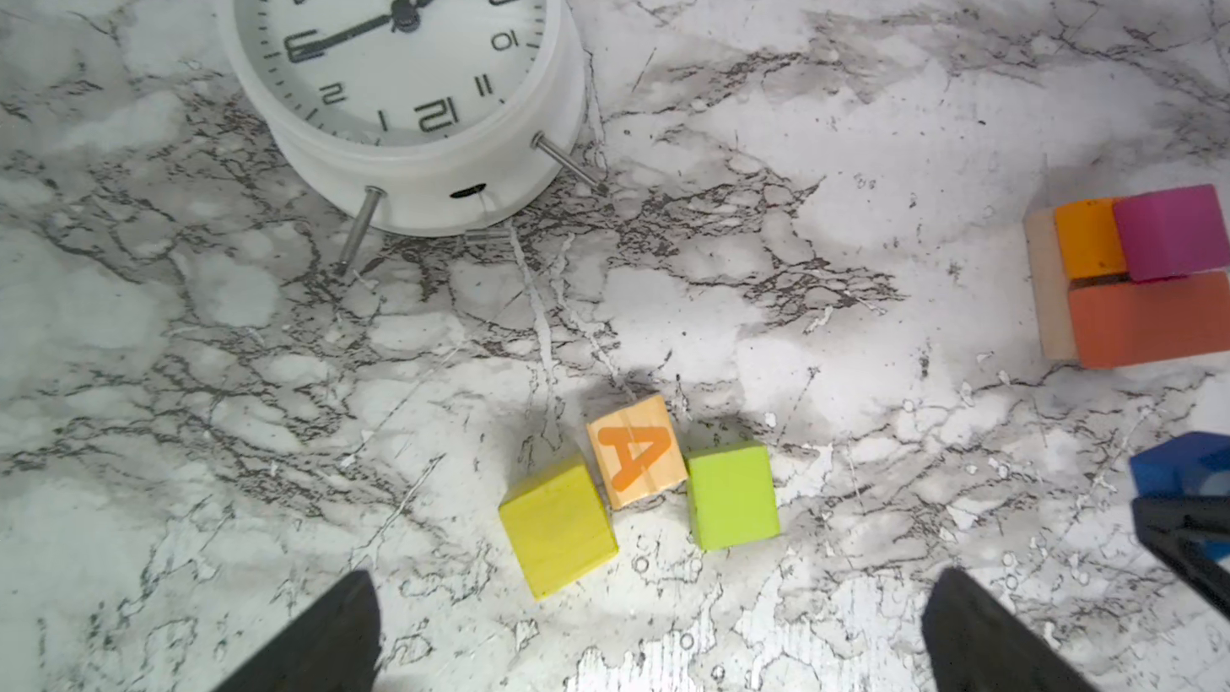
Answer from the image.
> the yellow block at x=554, y=519, width
A) 15 mm B) 30 mm
B)
> Find the true width of the green block at x=729, y=473.
31 mm
> Could you estimate how far the yellow block at x=554, y=519 is from the camera?
A) 41 mm B) 110 mm C) 181 mm D) 67 mm
C)
> Find the distance between the green block at x=729, y=473 and the yellow block at x=554, y=519.
A) 7 mm B) 64 mm C) 15 mm D) 31 mm
B)
> What's the range from the camera to the green block at x=729, y=473?
A) 753 mm B) 316 mm C) 488 mm D) 205 mm
D)
